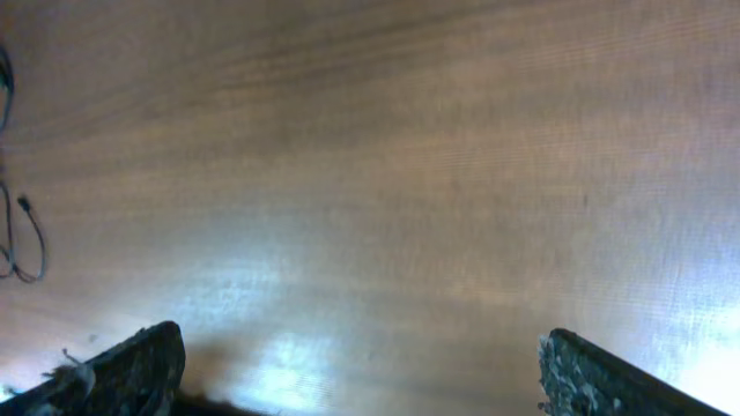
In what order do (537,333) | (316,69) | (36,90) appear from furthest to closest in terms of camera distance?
(36,90) → (316,69) → (537,333)

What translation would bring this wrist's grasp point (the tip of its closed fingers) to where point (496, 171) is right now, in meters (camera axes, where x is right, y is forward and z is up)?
(0.086, 0.153, 0.058)

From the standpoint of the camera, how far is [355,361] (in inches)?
12.46

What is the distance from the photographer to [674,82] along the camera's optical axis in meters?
0.20

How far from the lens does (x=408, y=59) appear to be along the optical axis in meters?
0.26

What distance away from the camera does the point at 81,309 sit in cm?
50.0

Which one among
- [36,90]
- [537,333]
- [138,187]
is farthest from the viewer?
[36,90]

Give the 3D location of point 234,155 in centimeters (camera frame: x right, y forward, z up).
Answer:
(-12.2, 34.7, 4.8)

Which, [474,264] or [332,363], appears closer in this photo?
[474,264]

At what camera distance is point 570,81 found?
0.22 meters

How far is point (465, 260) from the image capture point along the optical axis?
0.869 ft

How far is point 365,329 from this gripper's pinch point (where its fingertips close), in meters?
0.22

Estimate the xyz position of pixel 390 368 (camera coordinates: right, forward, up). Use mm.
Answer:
(19, 303, -130)

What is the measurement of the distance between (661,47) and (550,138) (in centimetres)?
7.0

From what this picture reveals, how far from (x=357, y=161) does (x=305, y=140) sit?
2.01 inches

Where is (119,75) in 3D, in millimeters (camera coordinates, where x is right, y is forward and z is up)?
(-269, 405, 143)

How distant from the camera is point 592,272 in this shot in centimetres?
23.1

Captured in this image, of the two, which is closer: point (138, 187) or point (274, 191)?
point (274, 191)

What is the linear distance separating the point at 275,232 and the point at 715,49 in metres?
0.32

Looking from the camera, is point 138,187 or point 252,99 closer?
point 252,99

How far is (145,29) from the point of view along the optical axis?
14.92 inches

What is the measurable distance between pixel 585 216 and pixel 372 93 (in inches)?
6.54

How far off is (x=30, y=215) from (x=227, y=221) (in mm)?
381

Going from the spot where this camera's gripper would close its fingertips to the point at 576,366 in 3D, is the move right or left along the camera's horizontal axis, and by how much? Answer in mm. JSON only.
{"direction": "right", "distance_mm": 45}

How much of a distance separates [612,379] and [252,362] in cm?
36.2

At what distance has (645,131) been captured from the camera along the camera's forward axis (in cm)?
21.0

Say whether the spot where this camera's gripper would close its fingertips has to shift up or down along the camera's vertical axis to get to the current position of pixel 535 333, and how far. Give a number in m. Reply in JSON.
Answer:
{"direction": "down", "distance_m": 0.050}
